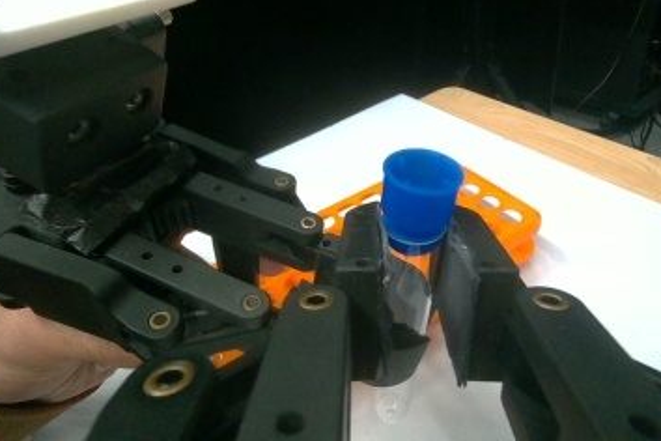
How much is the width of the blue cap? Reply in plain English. Around 0.013 meters across.
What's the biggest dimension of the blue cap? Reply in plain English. It's about 0.020 meters long.
